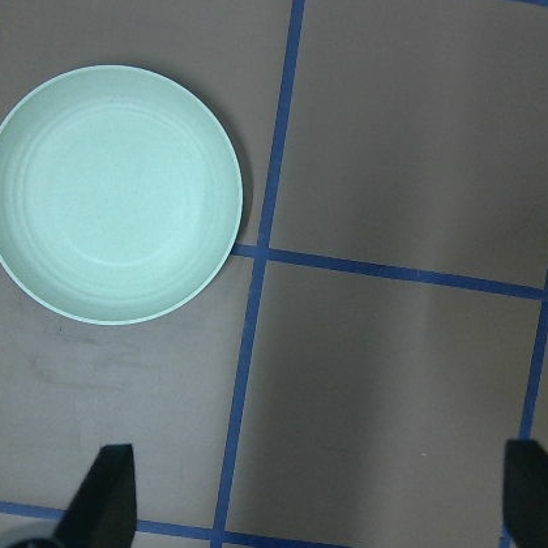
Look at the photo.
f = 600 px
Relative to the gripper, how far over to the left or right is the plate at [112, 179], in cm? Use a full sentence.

To line the gripper up with the plate at [112, 179], it needs to move 13.9 cm to the left.

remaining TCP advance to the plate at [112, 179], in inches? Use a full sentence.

The forward offset of the plate at [112, 179] from the gripper's fingertips along the tool axis is 13.3 in.

